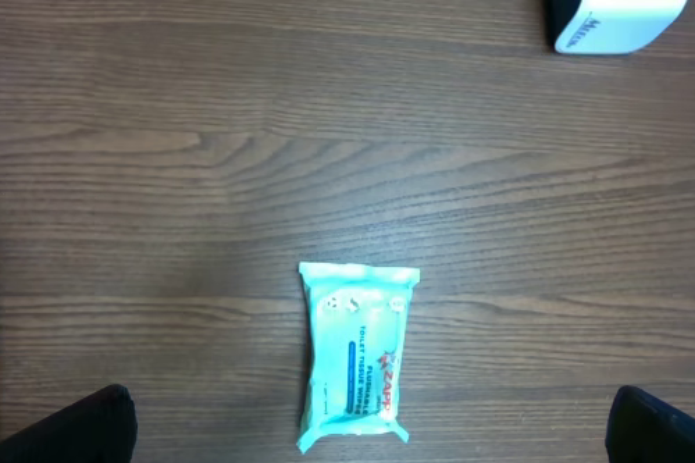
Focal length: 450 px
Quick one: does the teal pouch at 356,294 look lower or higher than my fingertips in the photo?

Higher.

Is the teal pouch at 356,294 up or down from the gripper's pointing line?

Down.

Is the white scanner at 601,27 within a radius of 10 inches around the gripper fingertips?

No.

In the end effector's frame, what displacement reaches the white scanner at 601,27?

Right: 7.4 inches; up: 3.0 inches; forward: 12.9 inches.

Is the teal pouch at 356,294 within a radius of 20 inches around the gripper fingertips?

Yes.

